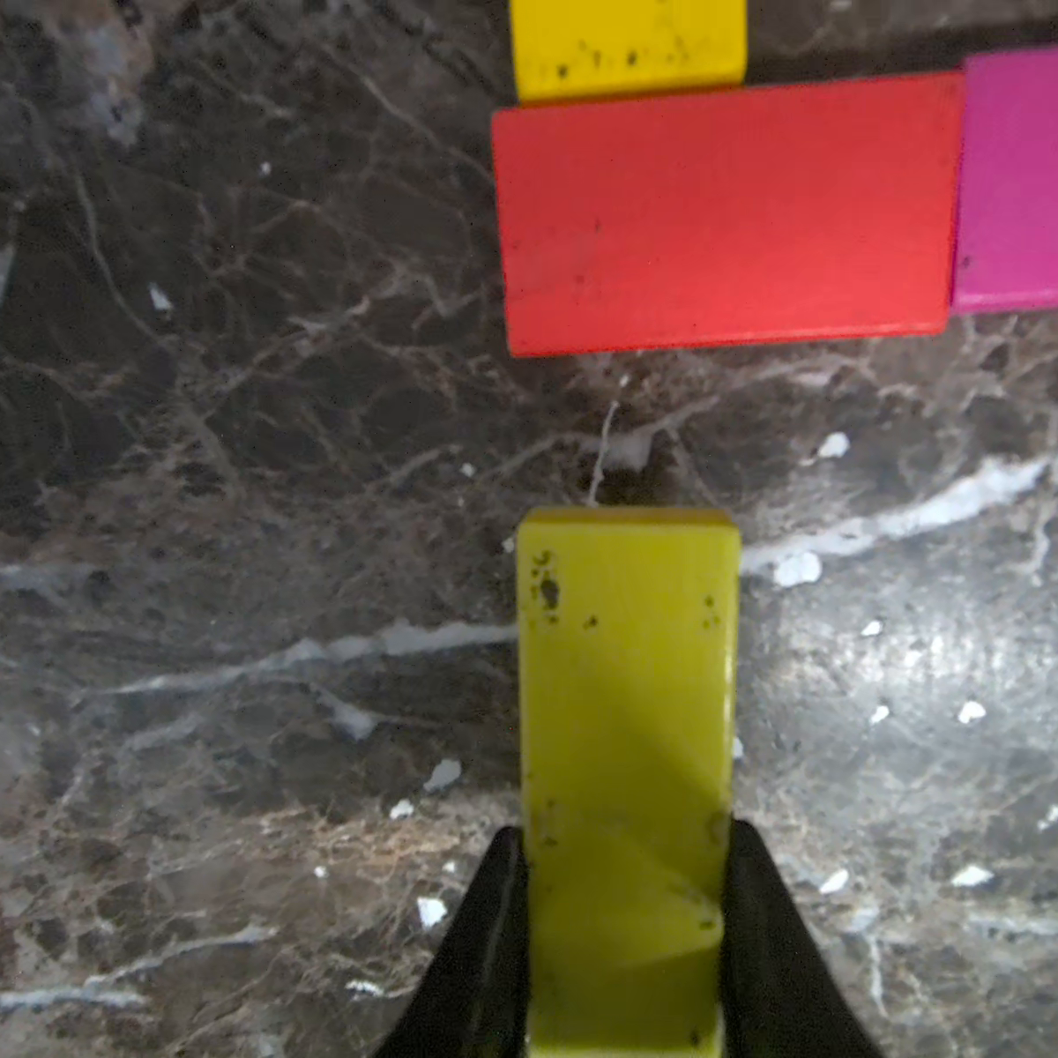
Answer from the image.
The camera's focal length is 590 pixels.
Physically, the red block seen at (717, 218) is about 5.9 cm in length.
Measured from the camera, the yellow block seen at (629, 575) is 7.5 cm away.
